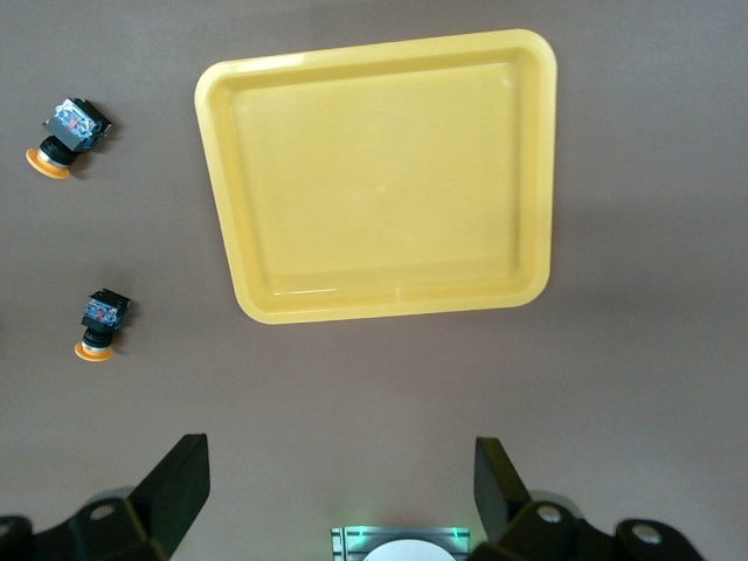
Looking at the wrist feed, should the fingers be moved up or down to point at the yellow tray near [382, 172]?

up

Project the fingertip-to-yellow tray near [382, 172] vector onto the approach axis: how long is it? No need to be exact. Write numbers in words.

thirty-two centimetres

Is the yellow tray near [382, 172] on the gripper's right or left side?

right

